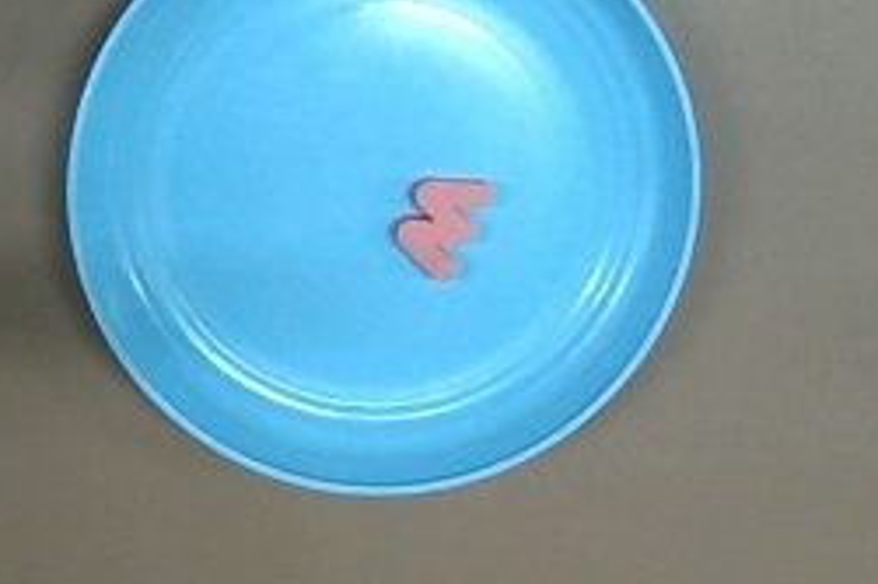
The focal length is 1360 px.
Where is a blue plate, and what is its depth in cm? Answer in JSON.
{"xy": [386, 148], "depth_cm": 43.4}
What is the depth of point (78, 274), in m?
0.441
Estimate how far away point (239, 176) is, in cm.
43.1
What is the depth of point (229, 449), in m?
0.432
